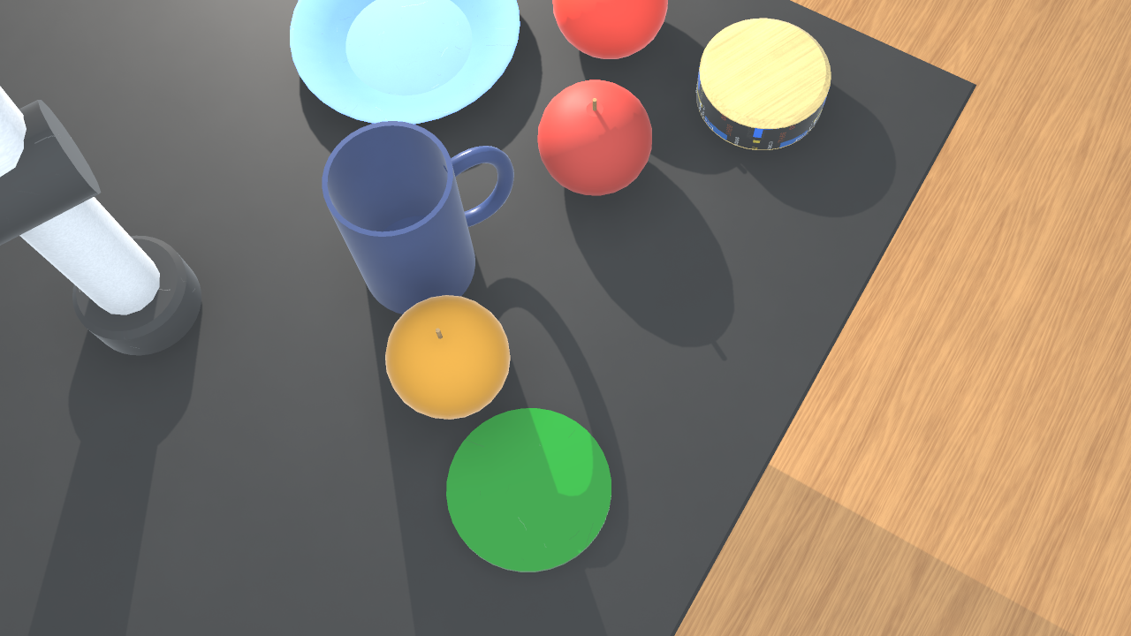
Query: I want to know how far the can at column 762, row 84 is from the camera.
A) 101.8 cm
B) 47.0 cm
C) 32.0 cm
D) 69.2 cm
Result: D
Query: camera to the mug at column 398, row 195 distance pls
A) 67.1 cm
B) 42.7 cm
C) 105.4 cm
Result: A
Query: Roughly how far is the coaster at column 528, row 489 from the can at column 762, row 84 in the actual scene?
A) 79.7 cm
B) 48.7 cm
C) 29.7 cm
Result: C
Query: Can you measure the mug at column 398, row 195 to the surface at column 337, row 240?
A) 3.1 cm
B) 1.6 cm
C) 5.8 cm
Result: C
